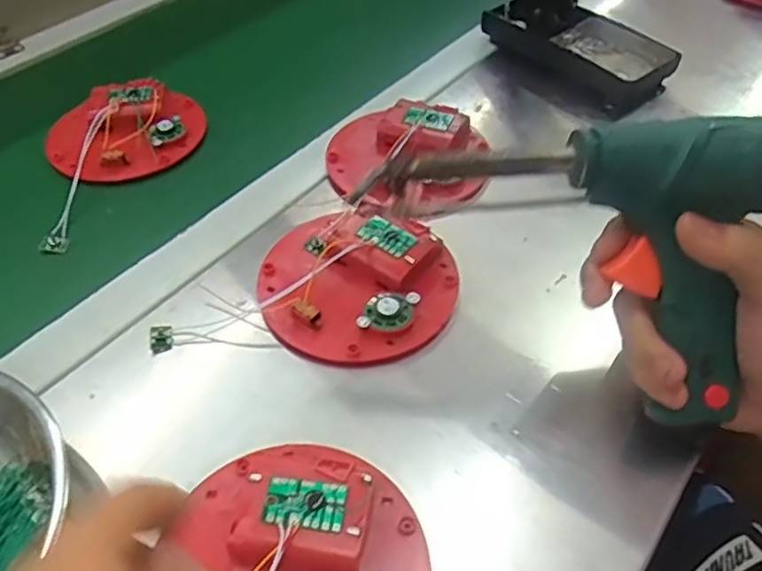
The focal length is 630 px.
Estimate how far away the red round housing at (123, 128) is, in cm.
50.8
